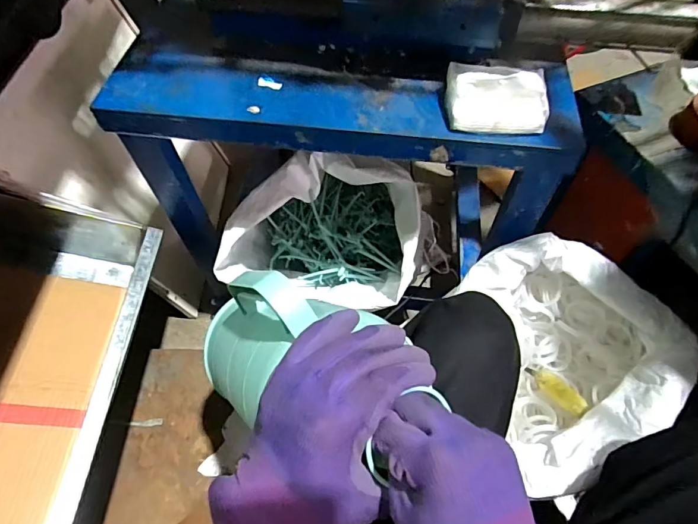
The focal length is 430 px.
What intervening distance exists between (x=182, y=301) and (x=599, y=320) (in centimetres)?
93.3

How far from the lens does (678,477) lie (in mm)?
369

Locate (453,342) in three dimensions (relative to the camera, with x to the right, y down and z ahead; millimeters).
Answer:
(111, 86, 444)

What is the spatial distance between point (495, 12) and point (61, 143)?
779 mm

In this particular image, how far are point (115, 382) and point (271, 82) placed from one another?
0.500 meters

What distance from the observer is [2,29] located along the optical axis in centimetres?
60.9

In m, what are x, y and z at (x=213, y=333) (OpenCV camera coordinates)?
(-0.164, 0.088, 0.529)

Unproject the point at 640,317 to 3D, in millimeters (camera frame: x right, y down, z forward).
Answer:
(443, 85, 628)

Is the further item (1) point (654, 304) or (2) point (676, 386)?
(1) point (654, 304)

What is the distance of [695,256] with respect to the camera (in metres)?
0.607

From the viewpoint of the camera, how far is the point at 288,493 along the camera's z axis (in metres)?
0.255

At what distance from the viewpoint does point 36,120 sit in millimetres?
781

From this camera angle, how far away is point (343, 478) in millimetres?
258

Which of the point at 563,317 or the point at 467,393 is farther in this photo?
the point at 563,317

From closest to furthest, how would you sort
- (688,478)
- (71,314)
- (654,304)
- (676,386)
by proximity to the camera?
(688,478), (676,386), (654,304), (71,314)

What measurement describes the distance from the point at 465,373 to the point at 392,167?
44.5 centimetres

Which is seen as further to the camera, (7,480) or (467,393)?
(7,480)

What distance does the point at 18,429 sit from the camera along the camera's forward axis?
2.342 ft

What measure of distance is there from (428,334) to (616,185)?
479mm

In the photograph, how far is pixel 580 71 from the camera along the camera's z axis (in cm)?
177.9

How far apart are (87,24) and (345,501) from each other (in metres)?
1.076

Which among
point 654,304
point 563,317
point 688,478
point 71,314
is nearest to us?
point 688,478

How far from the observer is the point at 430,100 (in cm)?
58.8
